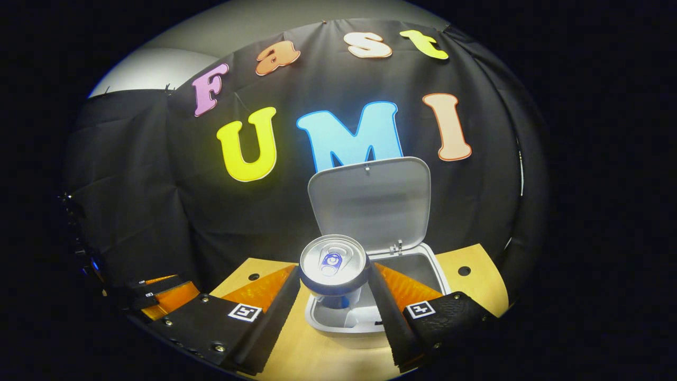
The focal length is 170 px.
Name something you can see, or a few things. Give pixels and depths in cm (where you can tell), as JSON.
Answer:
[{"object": "pop can", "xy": [333, 263], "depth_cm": 12.6}, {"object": "desktop garbage bin", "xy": [370, 317]}, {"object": "lid", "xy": [370, 203], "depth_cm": 26.9}]

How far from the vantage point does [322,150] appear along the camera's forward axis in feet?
1.78

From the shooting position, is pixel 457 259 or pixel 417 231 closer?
pixel 417 231

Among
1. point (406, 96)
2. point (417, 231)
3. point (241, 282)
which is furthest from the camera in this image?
point (241, 282)

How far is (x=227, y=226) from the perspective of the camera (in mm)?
715

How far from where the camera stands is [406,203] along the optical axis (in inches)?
10.25

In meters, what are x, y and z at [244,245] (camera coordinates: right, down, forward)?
(-0.437, 0.282, 0.733)

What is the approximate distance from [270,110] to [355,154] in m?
0.37

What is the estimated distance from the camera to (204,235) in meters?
0.73

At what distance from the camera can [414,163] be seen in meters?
0.23

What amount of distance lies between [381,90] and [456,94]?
12.41 inches

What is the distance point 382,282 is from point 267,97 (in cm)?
71.4

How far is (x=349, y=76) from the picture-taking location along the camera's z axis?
0.46 meters

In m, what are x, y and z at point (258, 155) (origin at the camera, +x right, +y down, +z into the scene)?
(-0.280, -0.172, 0.590)

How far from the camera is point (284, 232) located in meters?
0.67

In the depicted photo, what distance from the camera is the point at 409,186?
24.7cm

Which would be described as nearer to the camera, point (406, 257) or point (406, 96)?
point (406, 257)

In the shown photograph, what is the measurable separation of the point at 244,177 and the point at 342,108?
474 mm
